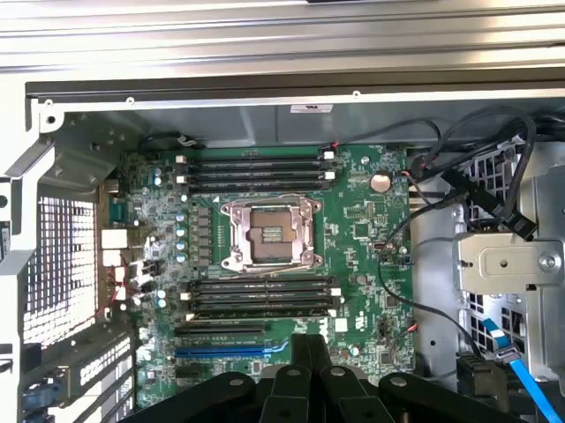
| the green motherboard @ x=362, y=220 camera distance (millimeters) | 357 |
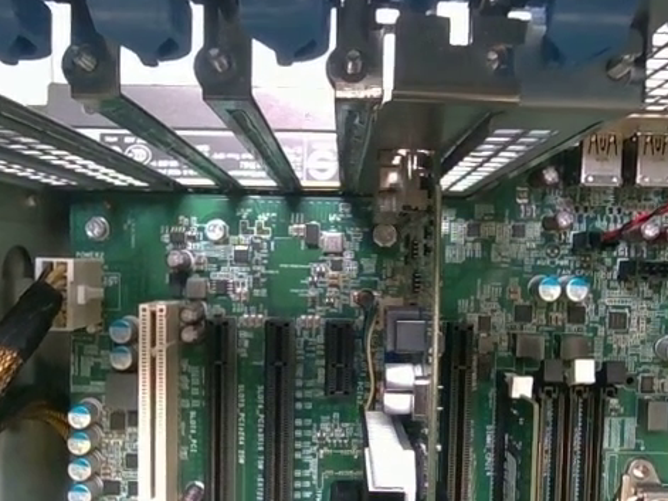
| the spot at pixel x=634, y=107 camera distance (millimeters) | 87 |
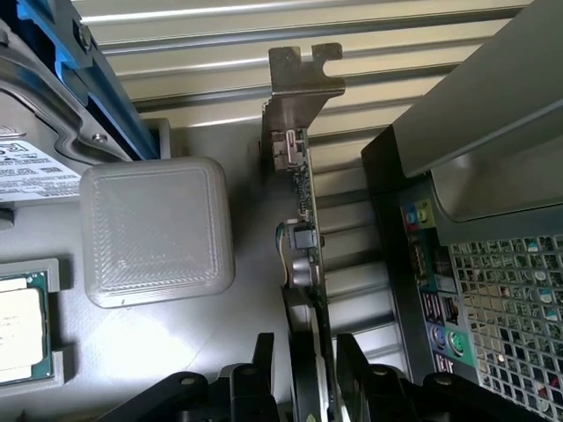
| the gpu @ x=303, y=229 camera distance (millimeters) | 135 |
